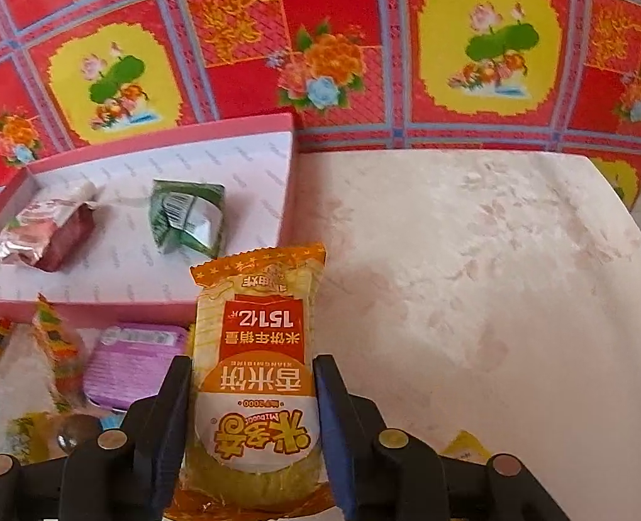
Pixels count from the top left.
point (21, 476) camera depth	0.052 m
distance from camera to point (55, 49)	0.217 m
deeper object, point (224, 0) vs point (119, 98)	point (119, 98)
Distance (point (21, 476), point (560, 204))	0.300 m
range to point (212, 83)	0.258 m
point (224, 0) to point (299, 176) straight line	0.138 m
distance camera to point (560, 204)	0.229 m
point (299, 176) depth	0.276 m
